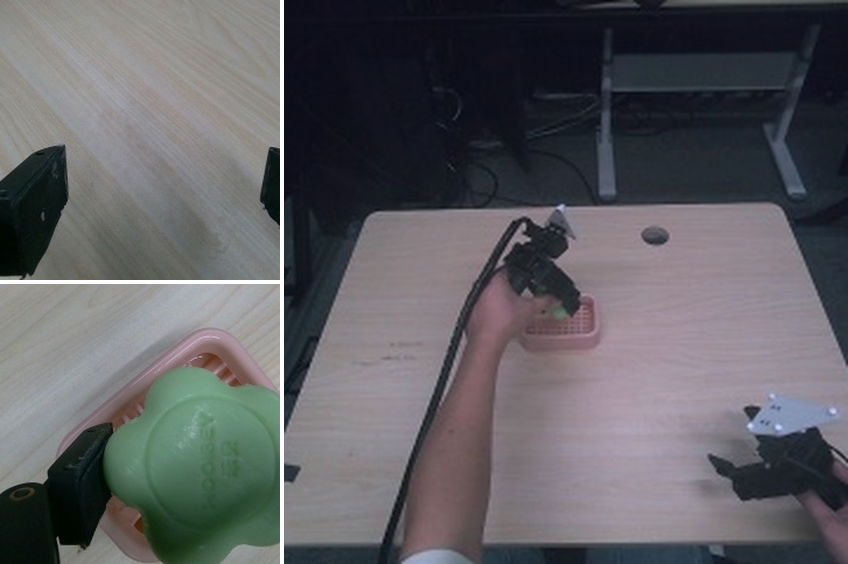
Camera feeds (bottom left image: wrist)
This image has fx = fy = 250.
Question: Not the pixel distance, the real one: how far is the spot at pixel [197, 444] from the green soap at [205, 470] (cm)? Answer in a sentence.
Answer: distance from the spot at pixel [197, 444] to the green soap at [205, 470] is roughly 0.8 centimeters

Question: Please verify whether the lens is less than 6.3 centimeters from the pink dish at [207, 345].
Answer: No

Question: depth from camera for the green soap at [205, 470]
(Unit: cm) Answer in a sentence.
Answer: The range from the camera to the green soap at [205, 470] is 7.2 centimeters.

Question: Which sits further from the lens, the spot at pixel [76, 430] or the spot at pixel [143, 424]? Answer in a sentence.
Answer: Of the pair the spot at pixel [143, 424] and the spot at pixel [76, 430], the one farther out is the spot at pixel [76, 430].

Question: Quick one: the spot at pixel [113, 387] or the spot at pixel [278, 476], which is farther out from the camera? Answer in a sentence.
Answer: Depth comparison of the spot at pixel [278, 476] and the spot at pixel [113, 387]: the farther is the spot at pixel [113, 387].

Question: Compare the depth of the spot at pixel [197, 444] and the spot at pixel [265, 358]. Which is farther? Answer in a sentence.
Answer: For the spot at pixel [197, 444] versus the spot at pixel [265, 358], the deeper object is the spot at pixel [265, 358].

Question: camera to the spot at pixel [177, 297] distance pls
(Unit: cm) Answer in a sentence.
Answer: In this image, the depth of the spot at pixel [177, 297] is roughly 16.8 centimeters.

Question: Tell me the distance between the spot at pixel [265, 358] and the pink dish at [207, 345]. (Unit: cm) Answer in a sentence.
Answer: Measured in 3D, the distance from the spot at pixel [265, 358] to the pink dish at [207, 345] is 5.6 centimeters.

